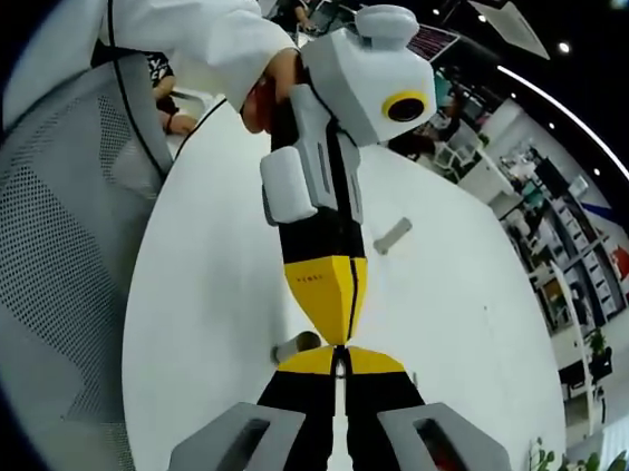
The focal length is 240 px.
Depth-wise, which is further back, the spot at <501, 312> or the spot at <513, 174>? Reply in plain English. The farther one is the spot at <513, 174>.
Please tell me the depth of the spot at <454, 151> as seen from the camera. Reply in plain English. Somewhere near 212 cm.
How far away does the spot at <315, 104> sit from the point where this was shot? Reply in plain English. Maybe 11 cm.
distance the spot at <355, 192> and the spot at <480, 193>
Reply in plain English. roughly 350 cm
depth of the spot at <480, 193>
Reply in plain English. 273 cm, roughly.
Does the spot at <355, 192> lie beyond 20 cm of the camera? no
